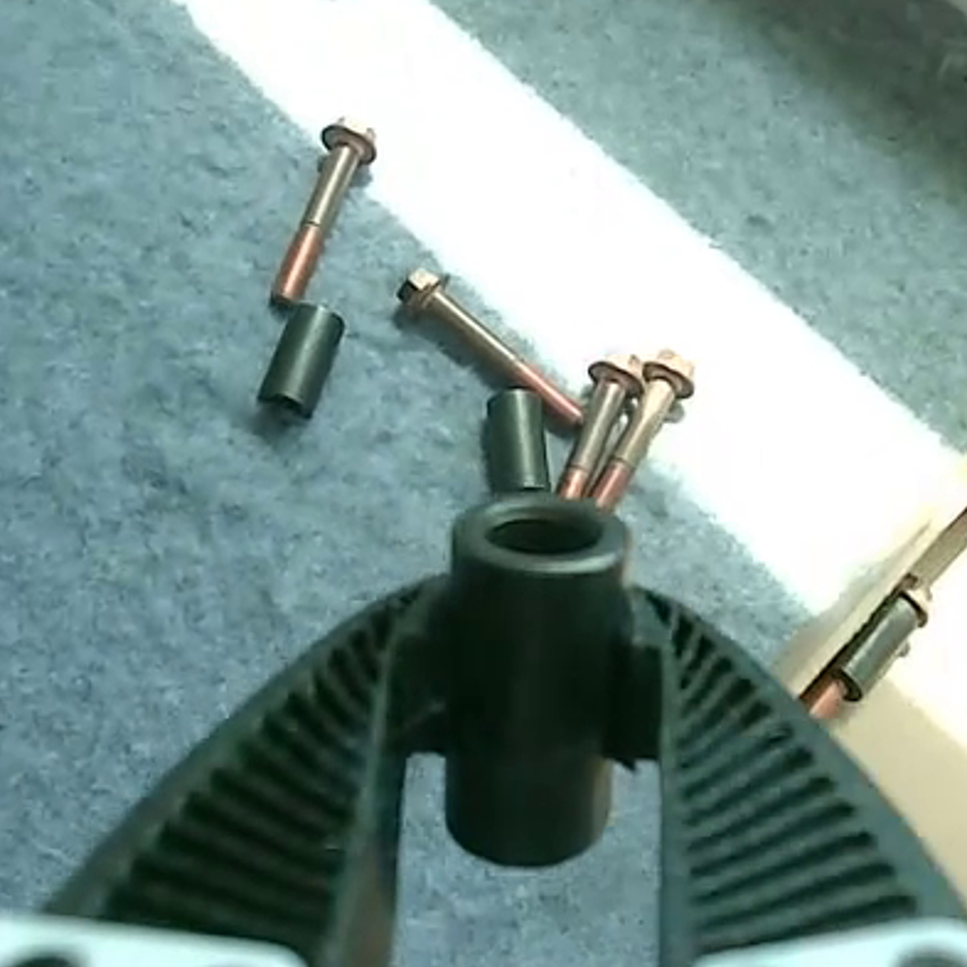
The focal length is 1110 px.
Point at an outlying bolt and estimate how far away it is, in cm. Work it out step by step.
Position in the image: (424, 294)
Endpoints: (404, 280), (574, 398)
Size in pixels = sqrt((574 - 404)^2 + (398 - 280)^2) = 207 px
Real size ≈ 6.9 cm
Distance = focal length * real size / size in pixels = 1110 * 6.9 / 207 = 37.0 cm
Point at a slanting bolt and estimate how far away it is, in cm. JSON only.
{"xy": [670, 377], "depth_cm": 37.5}
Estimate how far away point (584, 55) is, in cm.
44.6
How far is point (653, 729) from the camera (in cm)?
11.4
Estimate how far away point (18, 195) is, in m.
0.360
